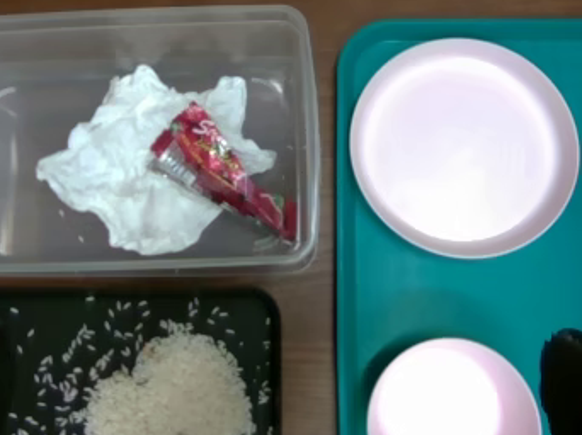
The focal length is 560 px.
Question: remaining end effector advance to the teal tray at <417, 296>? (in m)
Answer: It's 0.283 m.

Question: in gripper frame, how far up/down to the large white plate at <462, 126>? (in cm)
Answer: The up/down offset of the large white plate at <462, 126> from the tool axis, in the gripper's frame, is 11.5 cm down.

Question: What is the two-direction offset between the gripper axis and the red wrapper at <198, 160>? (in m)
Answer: To center the red wrapper at <198, 160> on the tool axis, the gripper moves 0.064 m to the left and 0.119 m down.

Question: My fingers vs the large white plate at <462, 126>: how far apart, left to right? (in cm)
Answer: Roughly 15.6 cm to the right for the large white plate at <462, 126>.

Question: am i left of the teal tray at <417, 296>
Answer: Yep

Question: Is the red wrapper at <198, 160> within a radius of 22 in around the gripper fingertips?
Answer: Yep

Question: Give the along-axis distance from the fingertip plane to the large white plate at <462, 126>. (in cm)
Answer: Approximately 36.9 cm.

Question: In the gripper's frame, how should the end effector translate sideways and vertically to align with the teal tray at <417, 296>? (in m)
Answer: The alignment correction needed for the teal tray at <417, 296> in the gripper frame is 0.111 m to the right and 0.228 m down.

